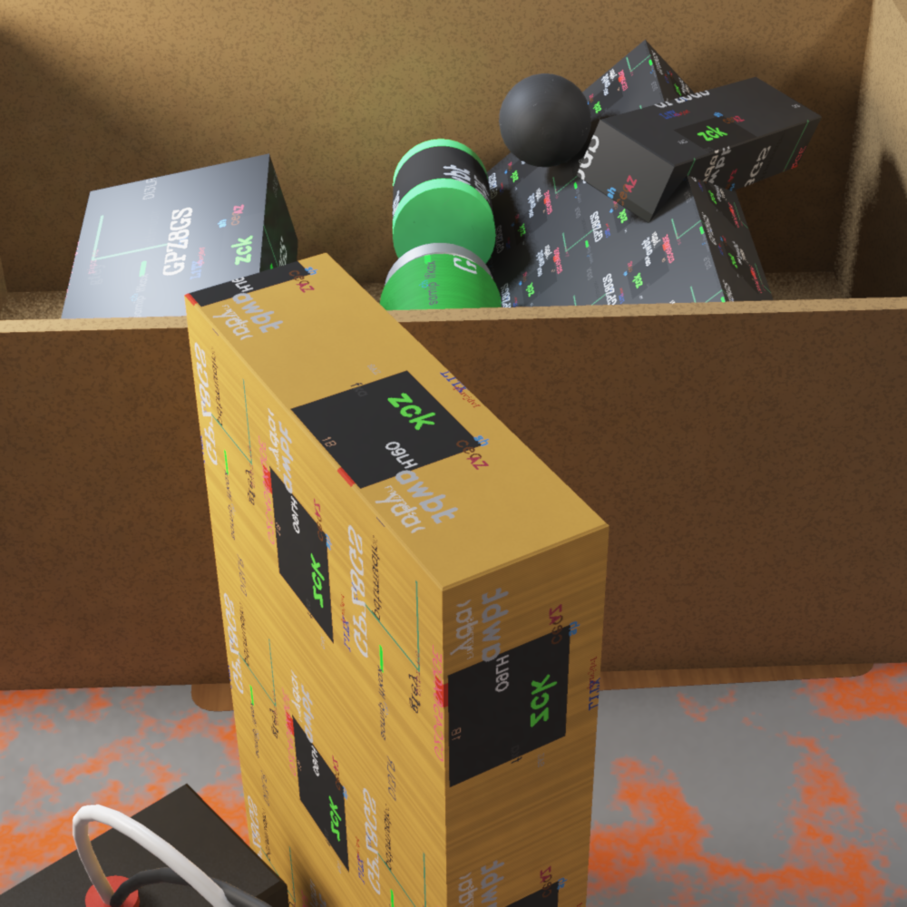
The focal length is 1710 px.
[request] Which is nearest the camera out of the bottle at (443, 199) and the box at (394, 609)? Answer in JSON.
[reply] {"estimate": "box"}
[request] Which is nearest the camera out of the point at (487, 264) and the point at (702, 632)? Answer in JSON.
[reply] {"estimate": "point at (702, 632)"}
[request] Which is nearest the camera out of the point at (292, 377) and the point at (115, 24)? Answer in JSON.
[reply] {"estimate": "point at (292, 377)"}
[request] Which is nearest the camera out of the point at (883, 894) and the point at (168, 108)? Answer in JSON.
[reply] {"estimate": "point at (883, 894)"}
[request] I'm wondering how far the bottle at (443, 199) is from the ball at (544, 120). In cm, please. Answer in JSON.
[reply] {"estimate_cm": 7.8}
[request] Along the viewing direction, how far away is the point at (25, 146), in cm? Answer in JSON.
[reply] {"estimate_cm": 113.1}
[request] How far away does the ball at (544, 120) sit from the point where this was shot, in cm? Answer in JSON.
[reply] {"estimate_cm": 100.8}
